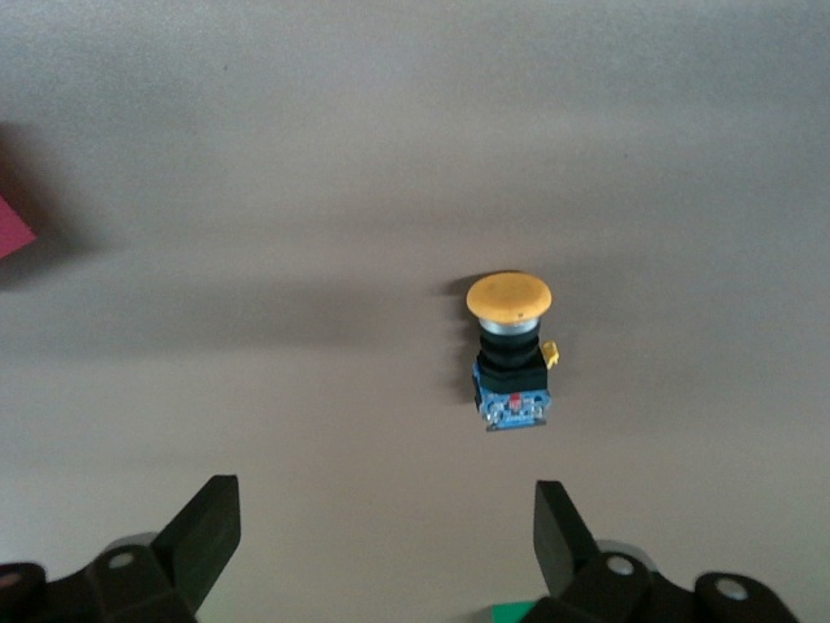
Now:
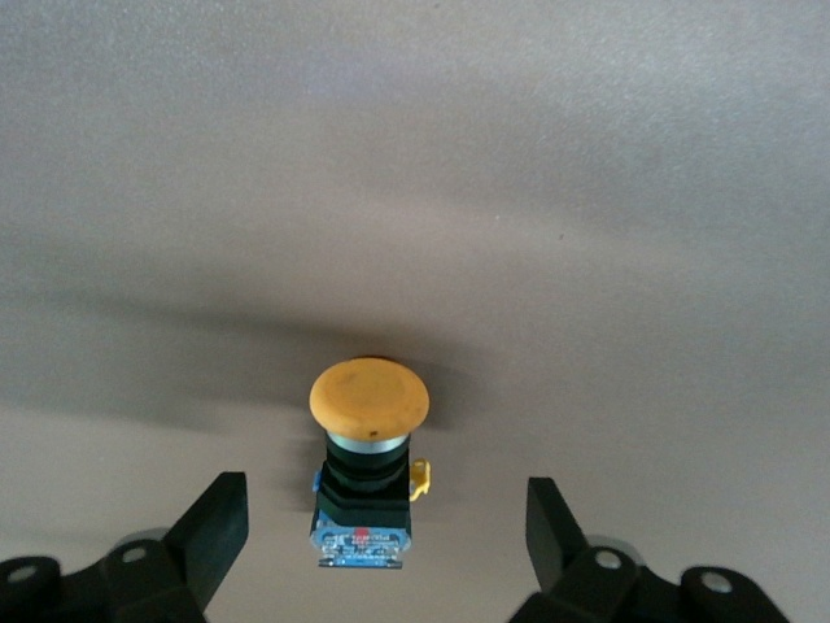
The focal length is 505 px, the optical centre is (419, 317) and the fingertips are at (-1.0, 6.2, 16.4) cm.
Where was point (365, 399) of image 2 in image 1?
[506, 296]
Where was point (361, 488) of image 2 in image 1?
[511, 364]
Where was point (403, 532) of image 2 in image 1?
[545, 393]
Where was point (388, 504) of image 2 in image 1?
[531, 372]
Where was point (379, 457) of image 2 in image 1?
[522, 336]
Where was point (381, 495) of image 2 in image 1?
[526, 366]
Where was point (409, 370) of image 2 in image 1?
[532, 276]
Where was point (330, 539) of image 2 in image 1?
[493, 407]
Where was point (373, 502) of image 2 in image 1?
[521, 372]
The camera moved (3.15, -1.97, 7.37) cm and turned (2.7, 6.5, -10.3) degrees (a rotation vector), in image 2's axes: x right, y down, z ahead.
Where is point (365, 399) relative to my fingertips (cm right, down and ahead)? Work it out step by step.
Same point in image 1: (506, 296)
Lens distortion: small
Corrected for the turn = (506, 296) rotated by (-2.7, -6.5, 10.3) degrees = (448, 330)
Shift in x = 448 − 365 = 83 px
Pixels from centre = 448 − 419 = 29 px
Depth = (focal length × move right − pixels from centre × move ahead) ÷ shift = (505 × 3.15 − 29 × 7.37) ÷ 83 = (1590.75 − 213.73) ÷ 83 = 1377.02 ÷ 83 = 16.6 cm
Right of the camera = (x − centre x) × depth ÷ focal length = (365 − 419) × 16.6 ÷ 505 = -1.8 cm
Down from the camera = (y − centre y) × depth ÷ focal length = (399 − 317) × 16.6 ÷ 505 = 2.7 cm
From the fingertips = (right, down, depth) − fingertips = (-1.8, 2.7, 16.6) − (-1.0, 6.2, 16.4) = (-0.8, -3.5, 0.2) cm
Between the fingers? no
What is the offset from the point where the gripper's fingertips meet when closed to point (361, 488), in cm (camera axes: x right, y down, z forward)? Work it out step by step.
Same point in image 1: (511, 364)
Lens distortion: small
Corrected for the turn = (511, 364) rotated by (-2.7, -6.5, 10.3) degrees = (442, 398)
Shift in y = 398 − 488 = -90 px
Pixels from centre = 398 − 317 = 81 px
Depth = (focal length × move down − pixels from centre × move ahead) ÷ shift = (505 × (-1.97) − 81 × 7.37) ÷ (-90) = (-994.85 − 596.97) ÷ (-90) = -1591.82 ÷ (-90) = 17.7 cm
Right of the camera = (x − centre x) × depth ÷ focal length = (361 − 419) × 17.7 ÷ 505 = -2.0 cm
Down from the camera = (y − centre y) × depth ÷ focal length = (488 − 317) × 17.7 ÷ 505 = 6.0 cm
From the fingertips = (right, down, depth) − fingertips = (-2.0, 6.0, 17.7) − (-1.0, 6.2, 16.4) = (-1.0, -0.2, 1.3) cm
Between the fingers? maybe
